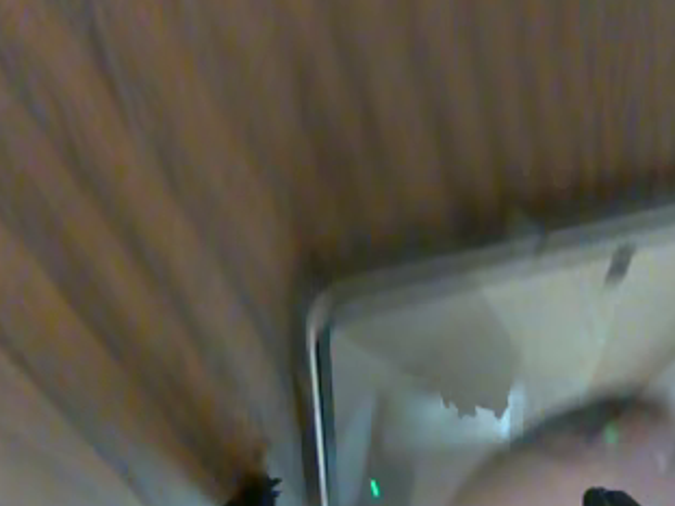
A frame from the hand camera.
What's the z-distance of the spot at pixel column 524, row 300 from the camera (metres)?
Its depth is about 0.093m.
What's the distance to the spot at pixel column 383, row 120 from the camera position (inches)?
2.8in or so.
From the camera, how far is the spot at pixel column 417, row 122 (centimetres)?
Depth: 7.3cm.
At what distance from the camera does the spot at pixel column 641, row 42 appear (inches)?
Looks like 3.0in.
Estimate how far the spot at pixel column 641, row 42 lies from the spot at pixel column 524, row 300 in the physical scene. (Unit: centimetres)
~3.6cm
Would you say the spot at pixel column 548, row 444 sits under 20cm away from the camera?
yes
